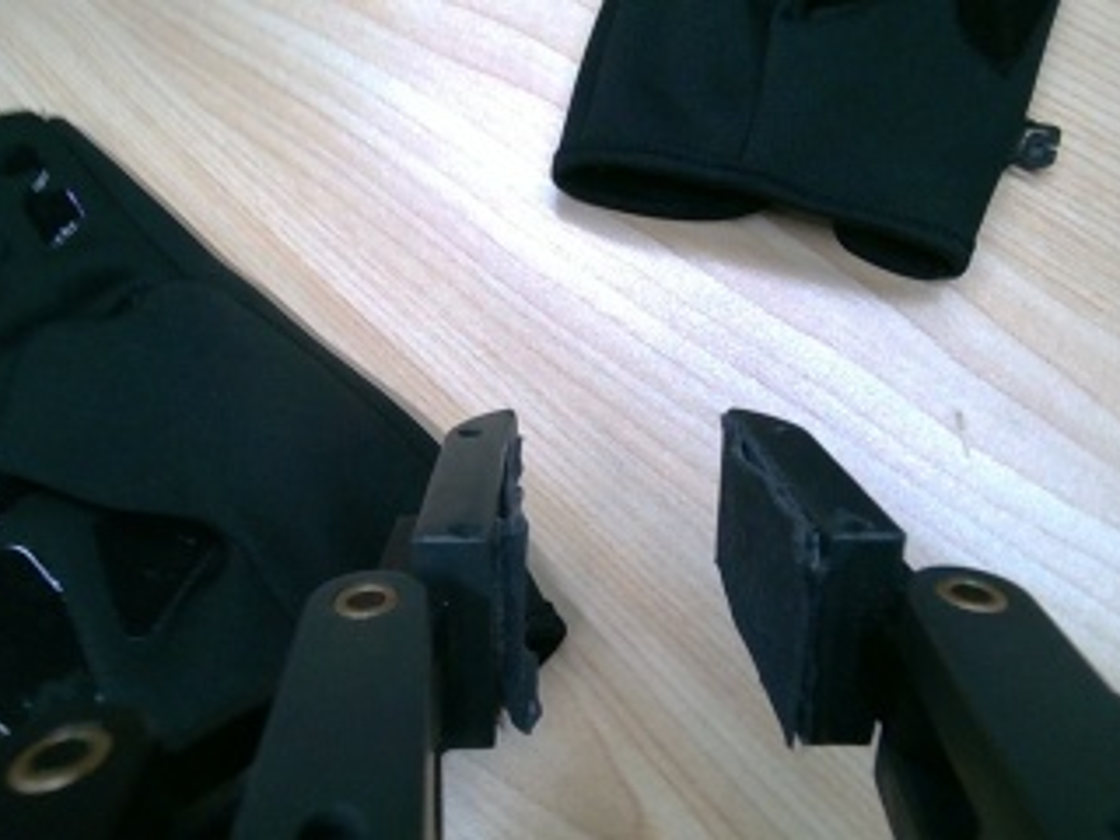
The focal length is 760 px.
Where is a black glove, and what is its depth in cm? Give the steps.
Location: (831, 110)
Opposite edges: (561, 140), (1055, 140)
Size in the image = 1055 − 561 = 494 px
Real size ≈ 11.1 cm
Distance = focal length × real size ÷ size in the image = 760 × 11.1 ÷ 494 = 17.1 cm
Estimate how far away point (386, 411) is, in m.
0.156
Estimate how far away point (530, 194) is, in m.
0.178
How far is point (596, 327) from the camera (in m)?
0.167
